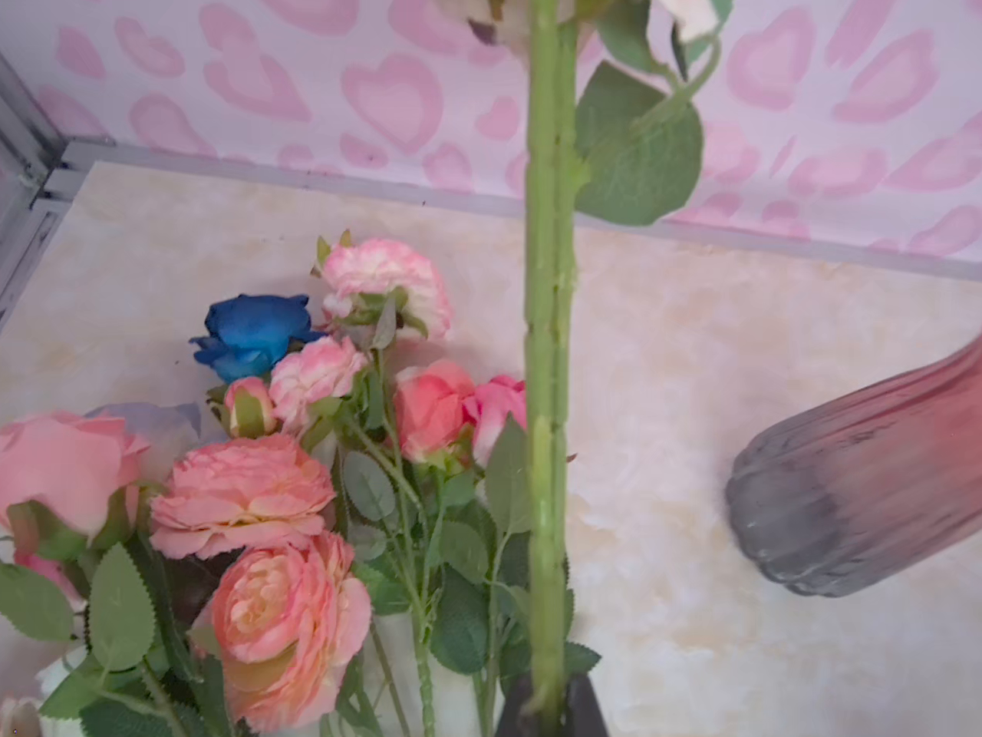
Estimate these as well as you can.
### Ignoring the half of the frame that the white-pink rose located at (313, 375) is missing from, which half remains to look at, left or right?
left

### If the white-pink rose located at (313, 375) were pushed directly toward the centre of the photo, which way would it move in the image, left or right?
right

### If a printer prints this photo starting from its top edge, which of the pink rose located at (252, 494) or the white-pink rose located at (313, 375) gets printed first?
the white-pink rose

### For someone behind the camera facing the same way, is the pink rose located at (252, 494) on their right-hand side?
no

